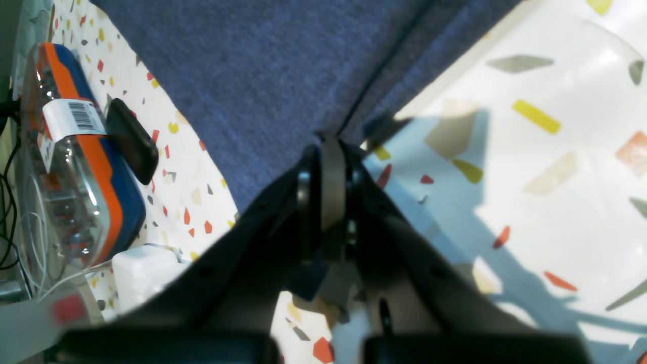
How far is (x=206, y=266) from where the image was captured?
0.063 m

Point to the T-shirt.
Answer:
(262, 65)
